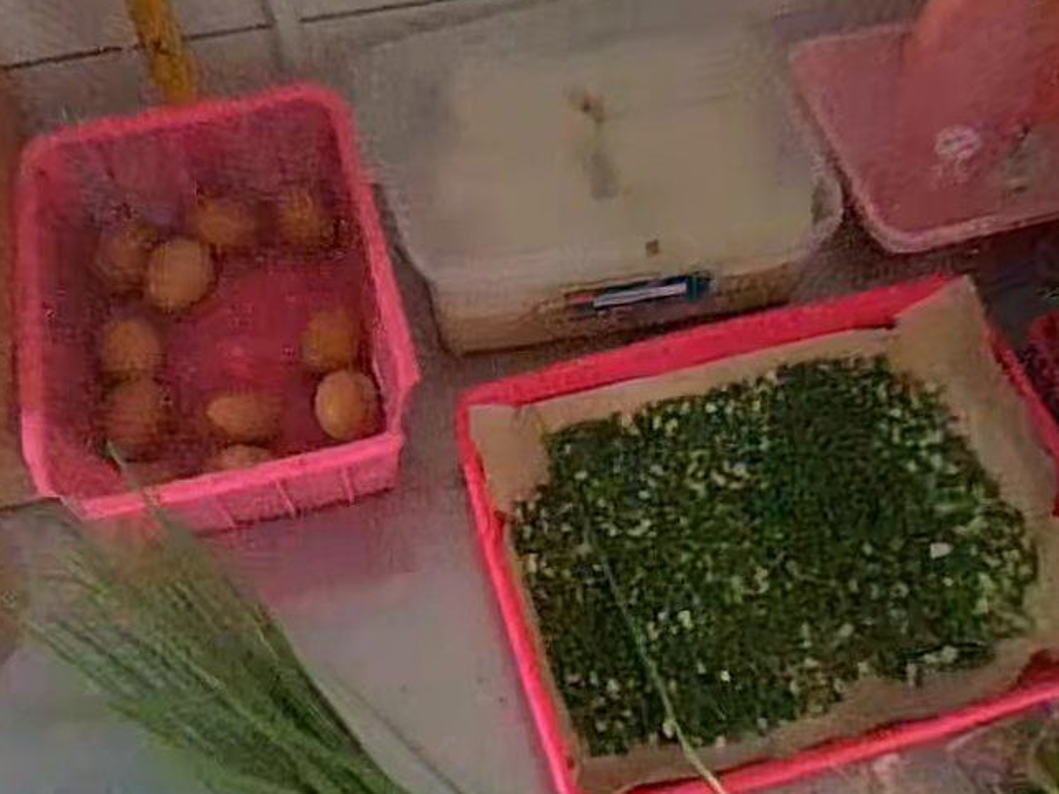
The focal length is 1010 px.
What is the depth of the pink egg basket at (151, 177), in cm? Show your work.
Edge pixels: (215, 98), (215, 530)
Real size ≈ 28.2 cm
Size in the image = 530 - 98 = 432 px
Depth = focal length * real size / size in the image = 1010 * 28.2 / 432 = 65.9 cm
